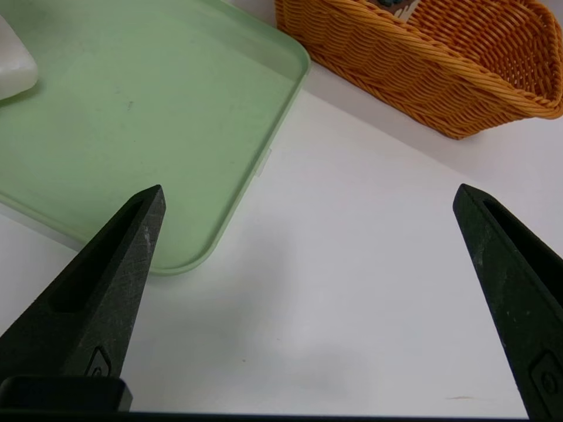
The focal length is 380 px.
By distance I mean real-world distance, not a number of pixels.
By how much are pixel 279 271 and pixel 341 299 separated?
0.158ft

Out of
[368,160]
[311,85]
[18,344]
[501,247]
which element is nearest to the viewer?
[18,344]

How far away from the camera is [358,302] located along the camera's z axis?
0.269 metres

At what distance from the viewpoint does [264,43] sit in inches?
14.44

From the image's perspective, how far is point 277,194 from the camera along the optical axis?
29.2cm

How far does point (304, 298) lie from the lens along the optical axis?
0.848 ft

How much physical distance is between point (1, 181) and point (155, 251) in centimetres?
10.4

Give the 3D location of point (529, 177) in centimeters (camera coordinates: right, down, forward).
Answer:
(26.1, -3.5, 40.3)

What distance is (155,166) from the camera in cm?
26.9

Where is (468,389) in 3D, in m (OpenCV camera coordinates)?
(0.130, 0.124, 0.264)

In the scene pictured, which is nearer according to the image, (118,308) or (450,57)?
(118,308)

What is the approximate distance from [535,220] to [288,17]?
12.07 inches

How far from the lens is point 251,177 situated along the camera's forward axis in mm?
286

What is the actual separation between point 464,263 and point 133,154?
275mm

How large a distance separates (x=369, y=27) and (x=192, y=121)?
0.159 m

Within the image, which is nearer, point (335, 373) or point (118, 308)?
point (118, 308)

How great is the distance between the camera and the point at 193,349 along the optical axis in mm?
221

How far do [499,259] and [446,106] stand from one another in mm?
301

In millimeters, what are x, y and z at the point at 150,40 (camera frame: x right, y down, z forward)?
(-113, -147, 324)

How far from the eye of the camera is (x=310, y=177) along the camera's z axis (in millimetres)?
309

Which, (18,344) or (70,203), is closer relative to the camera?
(18,344)

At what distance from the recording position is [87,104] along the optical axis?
0.905 ft

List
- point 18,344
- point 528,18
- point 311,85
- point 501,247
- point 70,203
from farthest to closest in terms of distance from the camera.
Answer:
point 528,18 → point 311,85 → point 70,203 → point 501,247 → point 18,344
